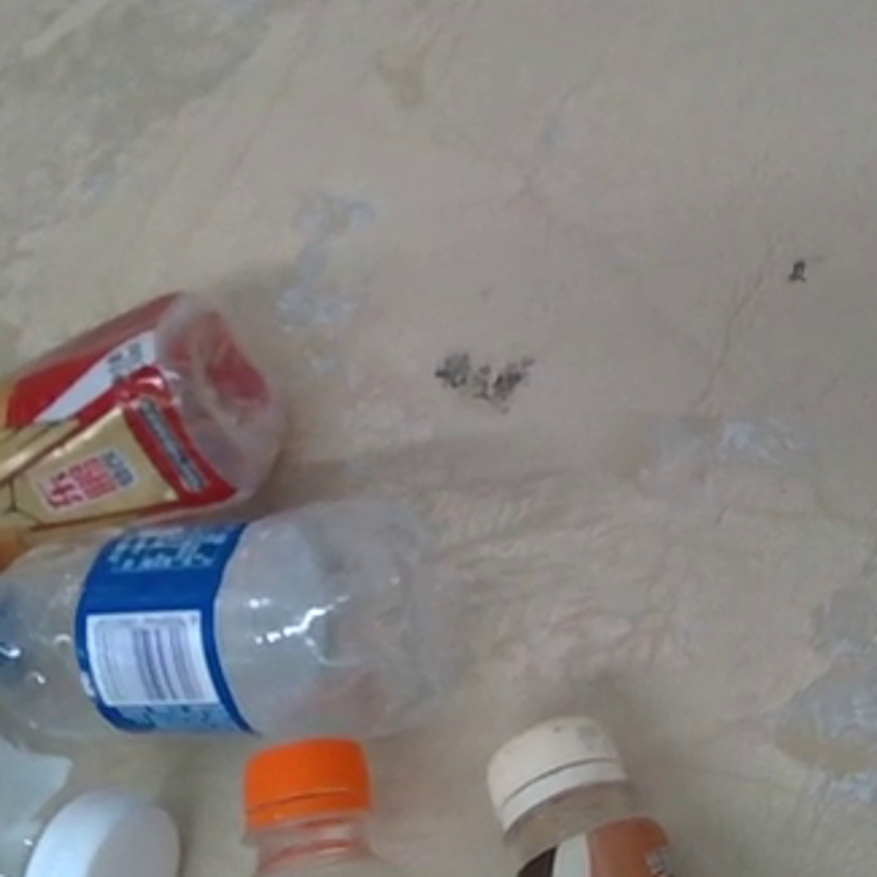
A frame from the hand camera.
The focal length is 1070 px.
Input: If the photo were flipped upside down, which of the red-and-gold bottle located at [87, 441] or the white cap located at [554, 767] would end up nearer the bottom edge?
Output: The red-and-gold bottle.
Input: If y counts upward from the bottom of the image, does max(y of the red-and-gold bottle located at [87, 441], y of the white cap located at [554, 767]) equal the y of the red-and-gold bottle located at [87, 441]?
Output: Yes.
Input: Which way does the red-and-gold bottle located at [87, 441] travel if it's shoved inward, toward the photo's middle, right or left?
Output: Right.
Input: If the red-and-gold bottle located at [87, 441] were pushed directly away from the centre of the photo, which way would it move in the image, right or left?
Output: Left.
